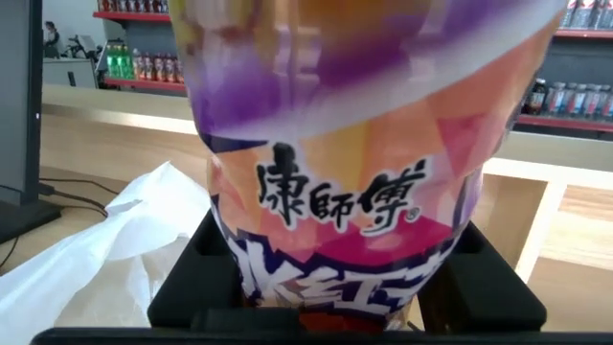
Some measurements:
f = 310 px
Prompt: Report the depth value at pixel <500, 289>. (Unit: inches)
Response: 2.8 inches.

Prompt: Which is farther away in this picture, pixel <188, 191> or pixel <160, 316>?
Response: Pixel <188, 191>.

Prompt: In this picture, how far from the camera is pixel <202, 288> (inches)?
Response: 2.8 inches.

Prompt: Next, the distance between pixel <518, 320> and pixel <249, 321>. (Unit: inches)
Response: 2.2 inches.

